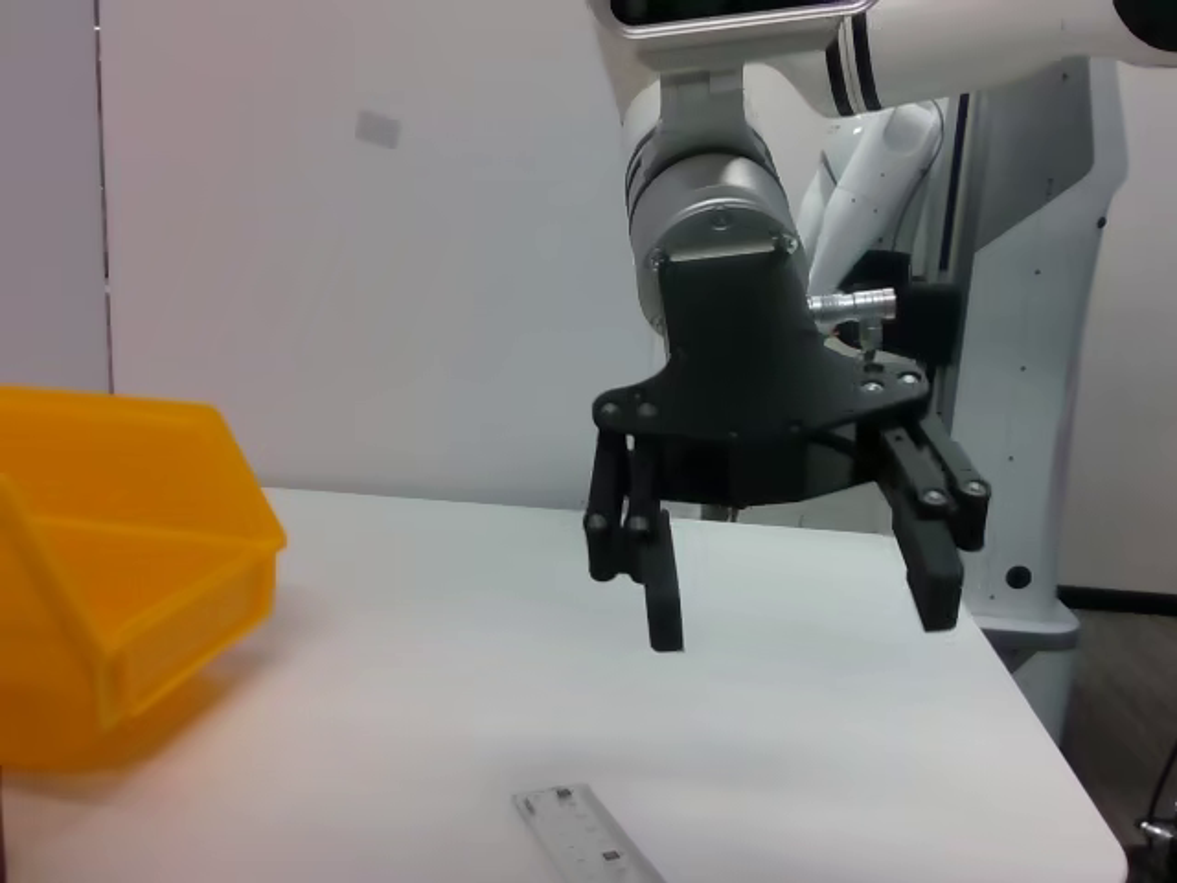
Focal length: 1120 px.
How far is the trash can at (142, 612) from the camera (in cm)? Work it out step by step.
Real size ≈ 15.5 cm
Endpoints: (142, 400), (142, 742)
Apparent size = 742 - 400 = 342 px
Distance from the camera = focal length × real size / apparent size = 1120 × 15.5 / 342 = 50.8 cm
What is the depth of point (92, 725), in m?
0.403
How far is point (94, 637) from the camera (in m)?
0.391
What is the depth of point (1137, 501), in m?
2.600
